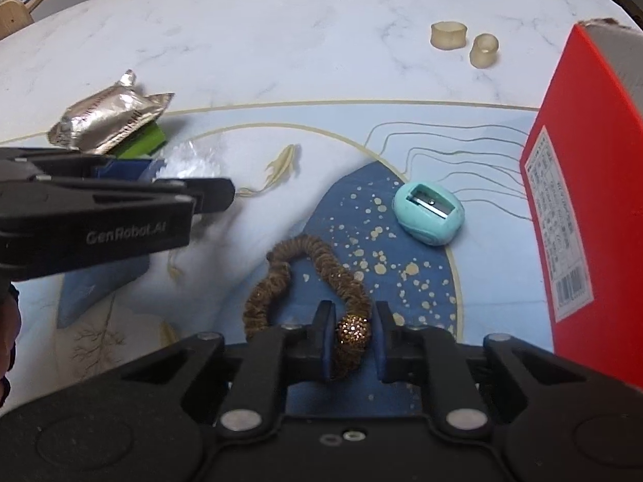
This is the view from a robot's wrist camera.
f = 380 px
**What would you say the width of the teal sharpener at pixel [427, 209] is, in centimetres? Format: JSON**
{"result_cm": 3.8}

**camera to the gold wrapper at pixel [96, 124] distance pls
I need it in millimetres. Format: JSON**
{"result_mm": 217}

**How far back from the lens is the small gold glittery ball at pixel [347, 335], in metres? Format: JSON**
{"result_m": 0.139}

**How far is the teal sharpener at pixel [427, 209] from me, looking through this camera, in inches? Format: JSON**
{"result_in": 7.8}

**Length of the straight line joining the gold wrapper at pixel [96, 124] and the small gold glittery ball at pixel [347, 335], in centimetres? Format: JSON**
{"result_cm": 22.4}

